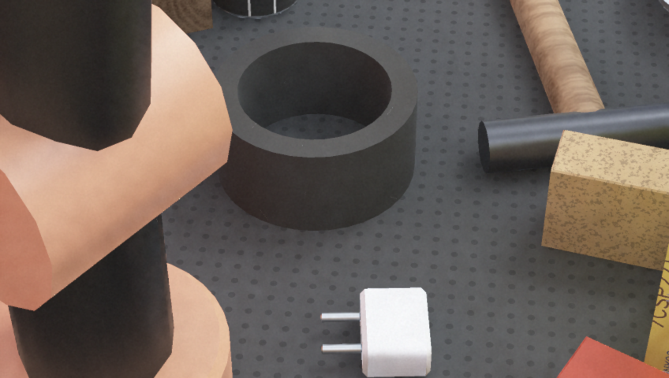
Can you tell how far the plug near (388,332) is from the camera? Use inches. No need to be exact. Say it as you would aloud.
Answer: twenty-six inches
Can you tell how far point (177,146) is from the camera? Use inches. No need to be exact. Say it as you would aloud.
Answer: twenty-two inches
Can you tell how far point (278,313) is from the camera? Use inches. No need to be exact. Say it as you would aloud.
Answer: twenty-seven inches
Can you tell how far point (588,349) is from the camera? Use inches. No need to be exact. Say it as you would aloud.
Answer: twenty-four inches
